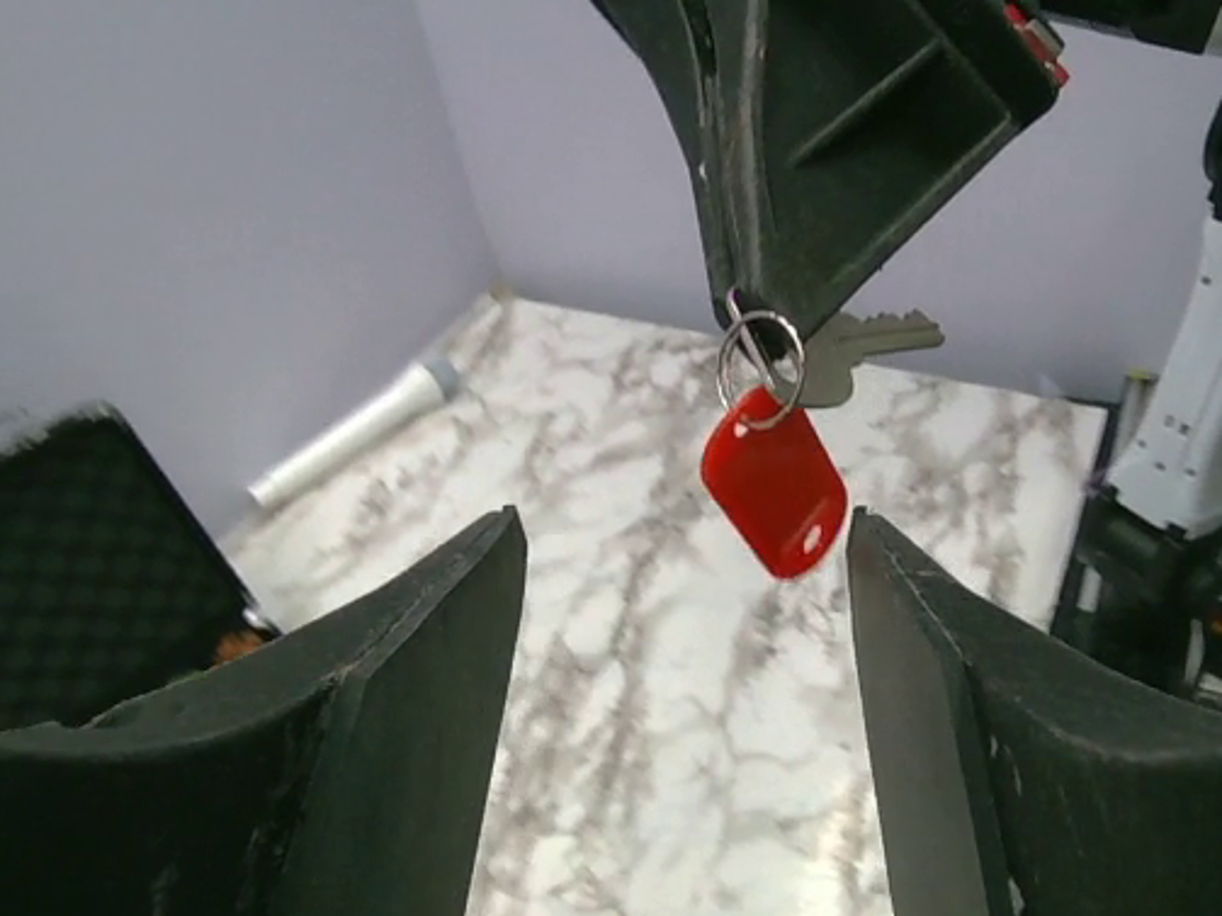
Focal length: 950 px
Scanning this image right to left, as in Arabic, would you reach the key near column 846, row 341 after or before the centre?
before
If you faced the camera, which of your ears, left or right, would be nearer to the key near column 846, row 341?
left
